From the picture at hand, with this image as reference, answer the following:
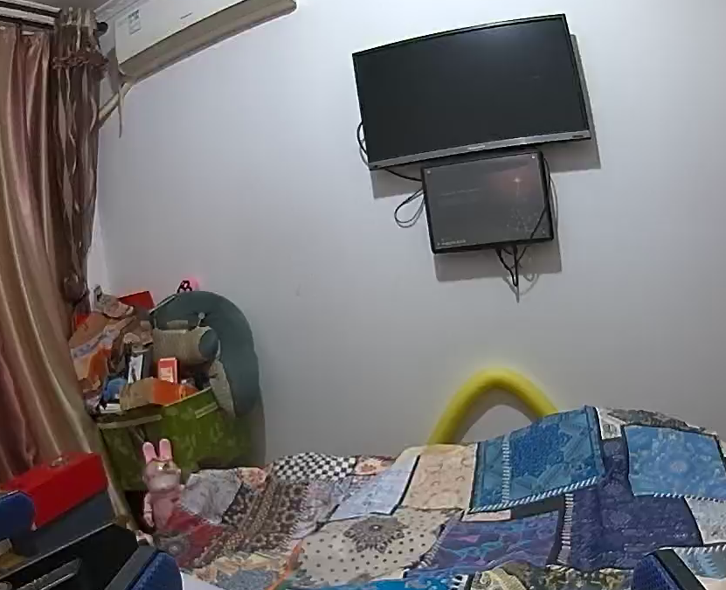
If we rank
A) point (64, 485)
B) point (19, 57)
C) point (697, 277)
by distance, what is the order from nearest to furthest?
1. point (64, 485)
2. point (697, 277)
3. point (19, 57)

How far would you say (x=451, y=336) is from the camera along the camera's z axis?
1819 mm

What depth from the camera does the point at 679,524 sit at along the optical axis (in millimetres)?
609

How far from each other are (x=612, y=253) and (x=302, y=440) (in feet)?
4.39

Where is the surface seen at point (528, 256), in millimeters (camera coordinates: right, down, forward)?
(529, -137, 1701)

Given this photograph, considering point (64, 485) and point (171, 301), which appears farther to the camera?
point (171, 301)

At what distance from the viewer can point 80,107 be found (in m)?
2.17

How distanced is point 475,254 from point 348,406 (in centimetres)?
72.6

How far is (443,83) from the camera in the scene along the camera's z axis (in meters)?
1.68

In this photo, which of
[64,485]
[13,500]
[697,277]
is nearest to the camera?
[13,500]

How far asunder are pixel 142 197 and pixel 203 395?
97.6 centimetres

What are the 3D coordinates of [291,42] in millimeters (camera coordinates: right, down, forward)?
(-287, -997, 1940)

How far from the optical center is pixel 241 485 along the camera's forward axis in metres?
1.24

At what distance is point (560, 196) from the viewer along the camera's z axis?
1645 millimetres

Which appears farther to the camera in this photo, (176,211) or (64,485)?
(176,211)

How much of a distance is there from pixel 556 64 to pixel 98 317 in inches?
80.22

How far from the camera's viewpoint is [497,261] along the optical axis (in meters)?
1.74

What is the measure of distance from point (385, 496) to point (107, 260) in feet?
6.38

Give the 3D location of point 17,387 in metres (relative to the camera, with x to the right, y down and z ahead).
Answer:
(-1.264, 0.267, 1.664)

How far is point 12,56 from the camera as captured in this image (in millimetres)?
1858

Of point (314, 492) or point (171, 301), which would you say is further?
point (171, 301)

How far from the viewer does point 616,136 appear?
1560mm

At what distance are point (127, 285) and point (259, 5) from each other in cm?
133.0
